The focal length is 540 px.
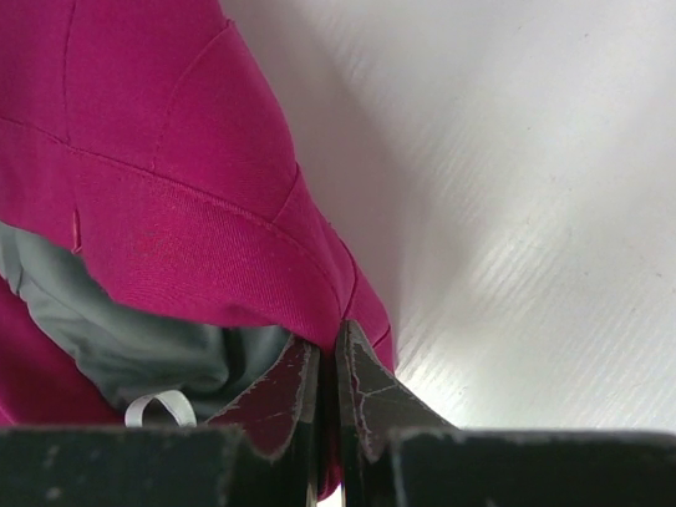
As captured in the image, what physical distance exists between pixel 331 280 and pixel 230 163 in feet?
0.13

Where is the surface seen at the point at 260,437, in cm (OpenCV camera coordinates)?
(-1.0, 2.5, 7.2)

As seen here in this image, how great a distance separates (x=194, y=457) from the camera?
3.3cm

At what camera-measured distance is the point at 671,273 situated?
0.22m

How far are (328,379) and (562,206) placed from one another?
164mm

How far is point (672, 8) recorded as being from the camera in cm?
20.9

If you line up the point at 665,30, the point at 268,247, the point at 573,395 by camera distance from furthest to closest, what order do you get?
the point at 573,395
the point at 665,30
the point at 268,247

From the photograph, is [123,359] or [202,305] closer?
[202,305]

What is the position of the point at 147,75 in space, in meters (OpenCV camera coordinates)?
(-0.054, -0.050, 0.152)

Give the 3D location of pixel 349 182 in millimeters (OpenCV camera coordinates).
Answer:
(5, -32, 246)

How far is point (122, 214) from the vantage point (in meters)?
0.15

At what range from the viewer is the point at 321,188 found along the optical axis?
9.79 inches

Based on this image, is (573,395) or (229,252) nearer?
(229,252)

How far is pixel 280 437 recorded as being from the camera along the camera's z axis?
0.07 meters

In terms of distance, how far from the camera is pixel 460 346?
248 mm

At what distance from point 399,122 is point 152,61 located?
11.6cm

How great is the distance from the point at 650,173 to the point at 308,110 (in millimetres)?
147

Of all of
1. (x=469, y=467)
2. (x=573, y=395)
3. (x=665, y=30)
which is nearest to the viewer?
(x=469, y=467)

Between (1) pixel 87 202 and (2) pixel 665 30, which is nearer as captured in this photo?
(1) pixel 87 202

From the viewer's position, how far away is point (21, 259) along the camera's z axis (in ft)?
0.74

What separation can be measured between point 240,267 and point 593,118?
0.17 metres

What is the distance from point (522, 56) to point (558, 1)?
0.02 m

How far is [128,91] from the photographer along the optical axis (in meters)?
0.15
